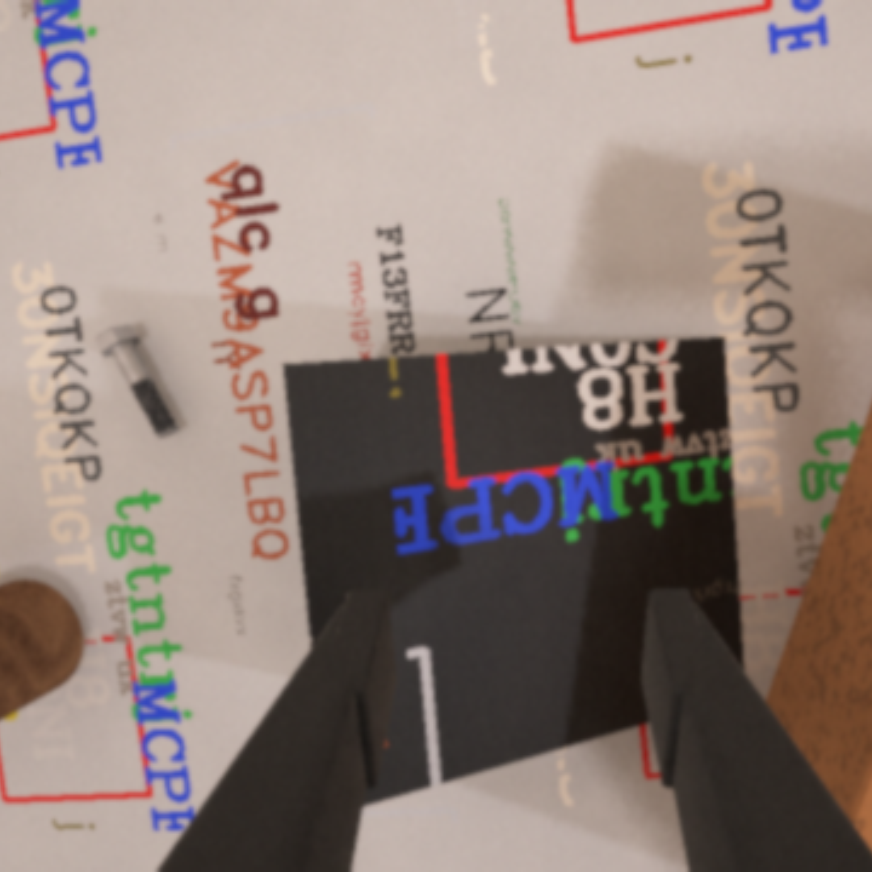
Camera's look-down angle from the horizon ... 76 degrees
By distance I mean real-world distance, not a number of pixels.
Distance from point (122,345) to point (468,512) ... 104mm
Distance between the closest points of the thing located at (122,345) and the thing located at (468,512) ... 50mm
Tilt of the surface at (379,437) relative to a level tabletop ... 32 degrees
